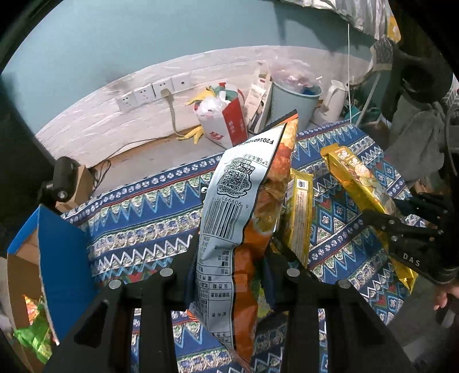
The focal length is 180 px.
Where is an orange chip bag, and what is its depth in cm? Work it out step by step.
Position in the image: (246, 190)
Opposite edges: (200, 226), (269, 240)
Apparent span = sqrt((269 - 200)^2 + (240 - 226)^2) = 70 px
Actual span ≈ 3.9 cm
Depth = focal length * actual span / apparent span = 180 * 3.9 / 70 = 10.0 cm
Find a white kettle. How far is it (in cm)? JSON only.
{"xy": [329, 112], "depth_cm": 86.2}
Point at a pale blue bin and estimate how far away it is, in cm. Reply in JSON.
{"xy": [286, 100], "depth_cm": 65.3}
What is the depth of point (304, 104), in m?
0.635
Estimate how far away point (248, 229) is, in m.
0.088
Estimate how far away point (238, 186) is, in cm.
9.4
